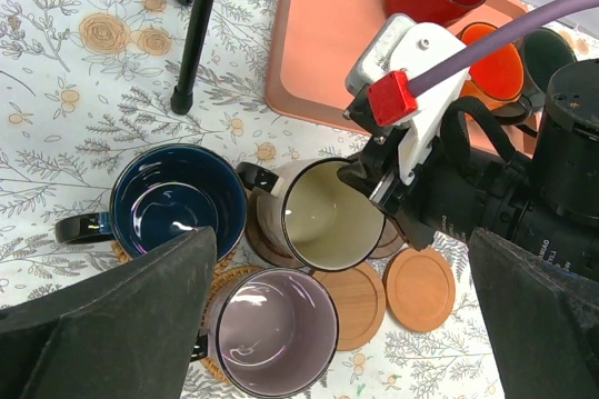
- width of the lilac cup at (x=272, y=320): 92 millimeters
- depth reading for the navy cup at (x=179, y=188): 363 millimeters
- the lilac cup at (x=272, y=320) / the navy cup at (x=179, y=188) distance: 136 millimeters
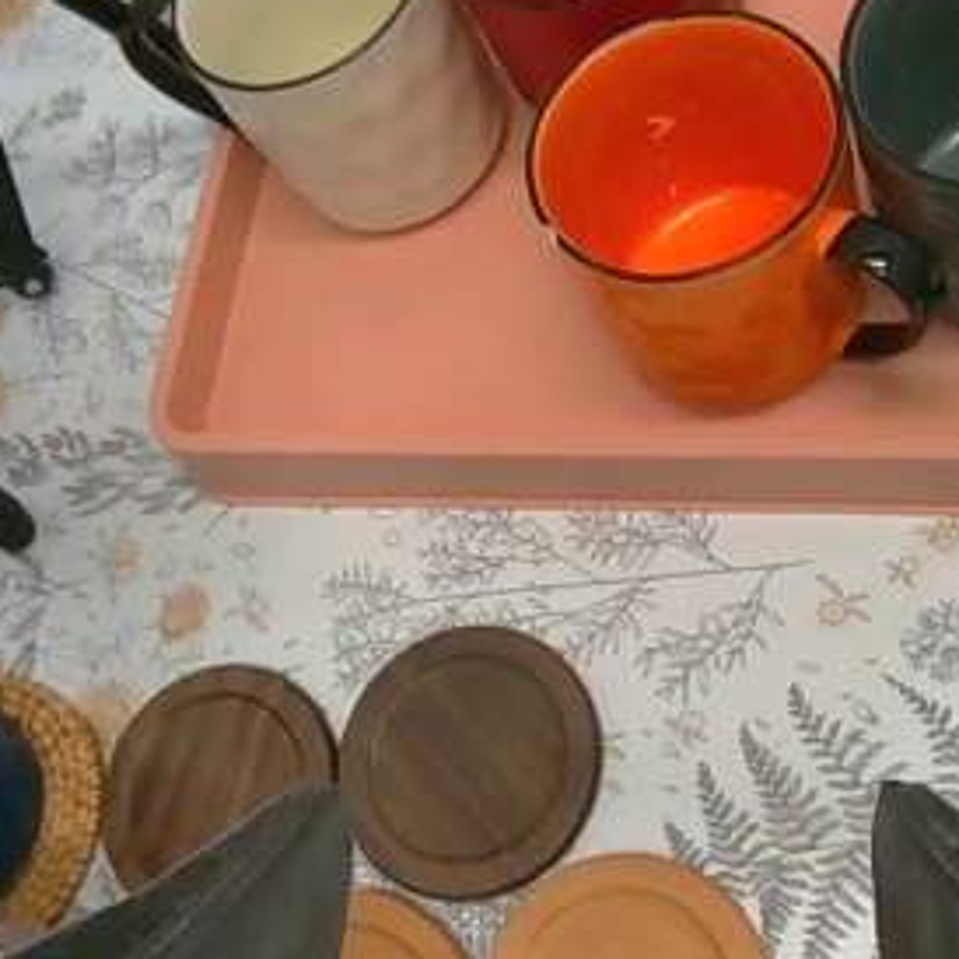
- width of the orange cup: 79 millimeters
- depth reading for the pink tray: 480 millimeters
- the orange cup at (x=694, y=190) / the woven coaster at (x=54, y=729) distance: 292 millimeters
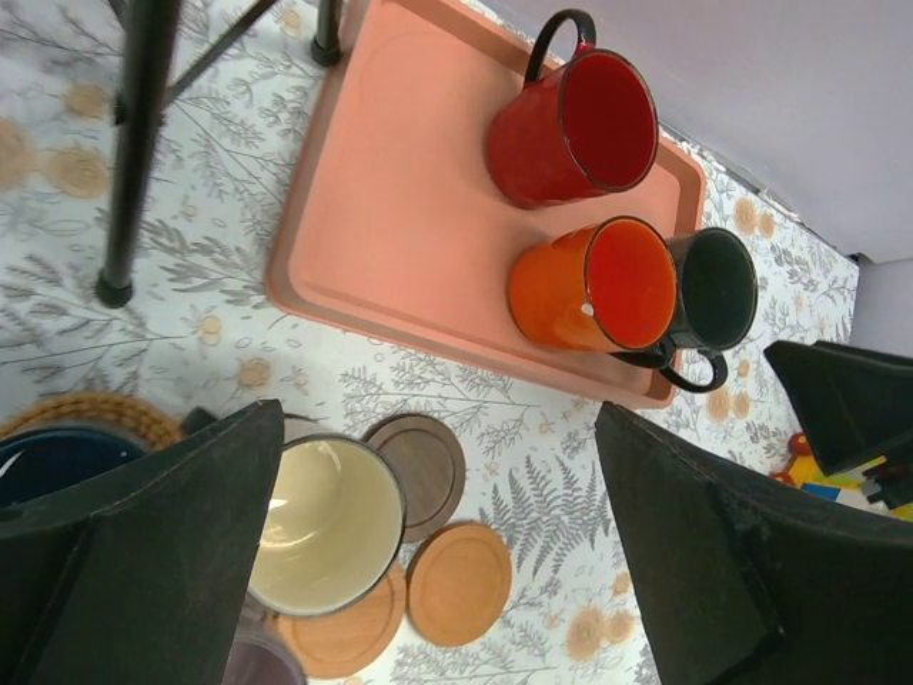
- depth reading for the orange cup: 347 millimeters
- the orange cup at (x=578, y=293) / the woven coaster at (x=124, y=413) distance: 270 millimeters
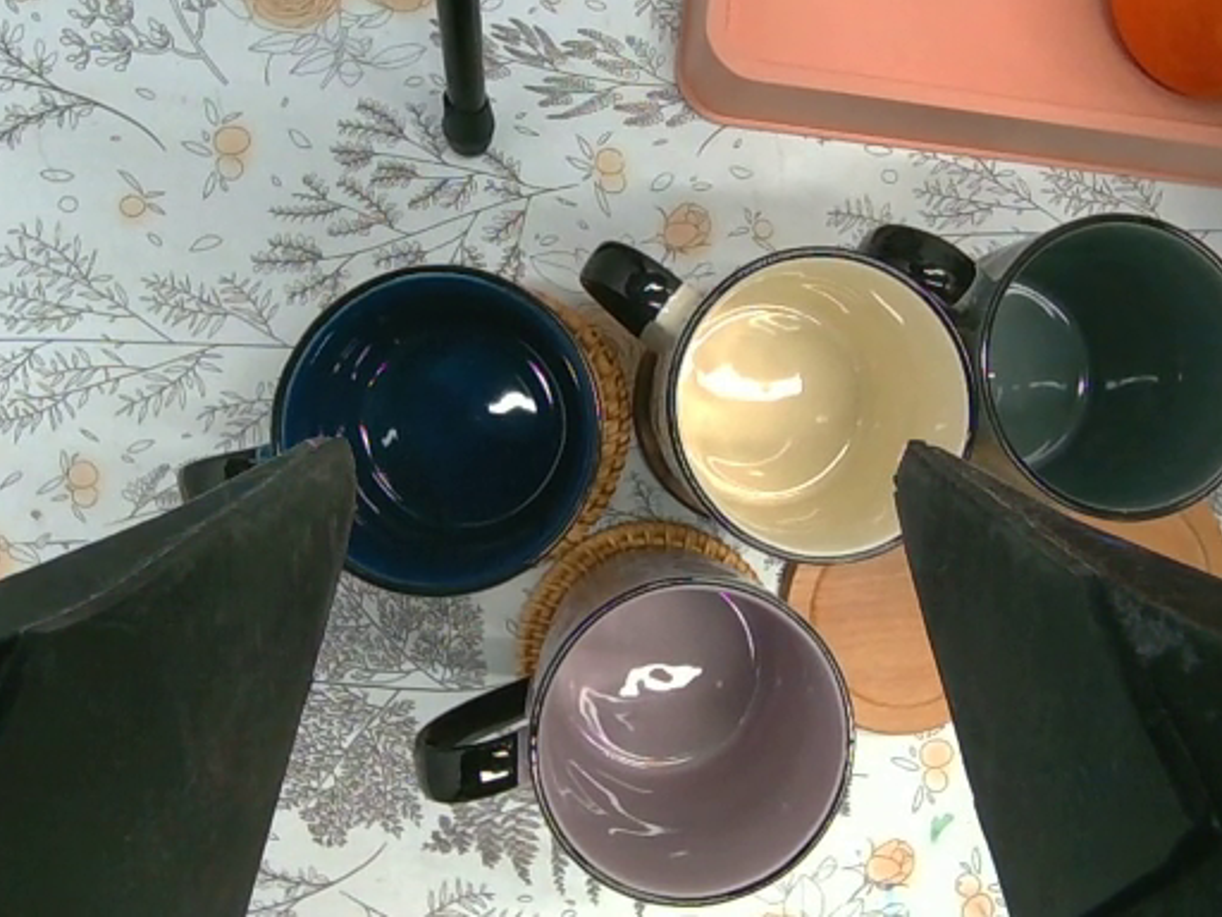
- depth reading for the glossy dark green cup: 332 millimeters
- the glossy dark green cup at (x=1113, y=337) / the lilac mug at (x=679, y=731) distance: 209 millimeters
